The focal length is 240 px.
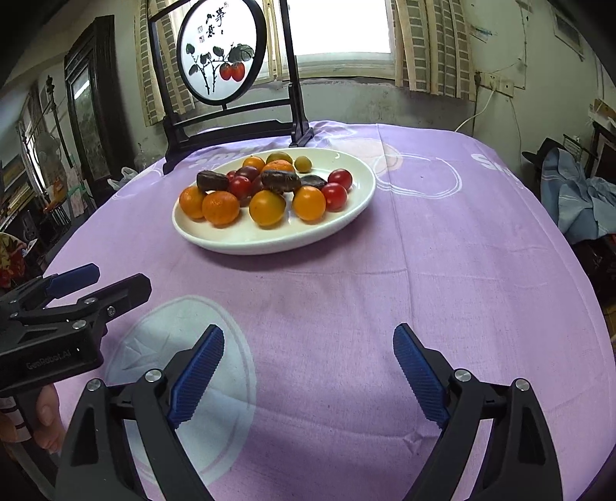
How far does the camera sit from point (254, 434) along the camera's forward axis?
11.8 cm

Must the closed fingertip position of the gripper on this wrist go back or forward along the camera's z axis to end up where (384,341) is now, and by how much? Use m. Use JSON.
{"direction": "forward", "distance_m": 0.027}

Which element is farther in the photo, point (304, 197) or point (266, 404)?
point (304, 197)

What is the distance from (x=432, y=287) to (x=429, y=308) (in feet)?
0.074

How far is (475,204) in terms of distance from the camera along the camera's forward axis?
25.1 centimetres

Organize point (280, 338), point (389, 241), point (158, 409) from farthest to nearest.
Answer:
1. point (389, 241)
2. point (280, 338)
3. point (158, 409)

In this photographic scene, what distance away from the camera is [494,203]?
0.248 meters

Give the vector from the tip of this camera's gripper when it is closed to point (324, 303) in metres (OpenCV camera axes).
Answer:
(0.011, -0.004, 0.057)

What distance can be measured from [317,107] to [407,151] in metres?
0.766

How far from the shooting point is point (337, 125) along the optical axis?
20.19 inches

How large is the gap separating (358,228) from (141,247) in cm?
28.6

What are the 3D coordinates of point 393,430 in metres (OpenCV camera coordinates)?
(0.051, 0.102, 0.111)

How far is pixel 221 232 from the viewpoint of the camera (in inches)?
10.04

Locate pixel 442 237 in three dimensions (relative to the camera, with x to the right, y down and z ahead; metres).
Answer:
(0.140, -0.026, 0.220)

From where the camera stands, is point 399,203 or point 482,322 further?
point 399,203

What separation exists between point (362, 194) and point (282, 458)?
0.855 ft

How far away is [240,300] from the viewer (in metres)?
0.196

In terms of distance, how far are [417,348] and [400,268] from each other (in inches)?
4.86

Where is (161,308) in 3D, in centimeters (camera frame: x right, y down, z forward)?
(-14.5, 4.5, 19.6)

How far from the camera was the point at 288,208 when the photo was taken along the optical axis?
0.275 metres

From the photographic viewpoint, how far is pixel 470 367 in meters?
0.127

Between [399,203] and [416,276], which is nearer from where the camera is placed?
[416,276]

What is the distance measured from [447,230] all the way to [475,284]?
0.074 m

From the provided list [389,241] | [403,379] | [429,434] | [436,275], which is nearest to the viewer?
[429,434]

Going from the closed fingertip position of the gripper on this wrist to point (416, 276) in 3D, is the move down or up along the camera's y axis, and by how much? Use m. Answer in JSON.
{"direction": "up", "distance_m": 0.024}

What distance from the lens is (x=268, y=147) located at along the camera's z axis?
464mm

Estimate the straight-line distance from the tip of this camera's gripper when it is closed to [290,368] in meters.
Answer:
0.044
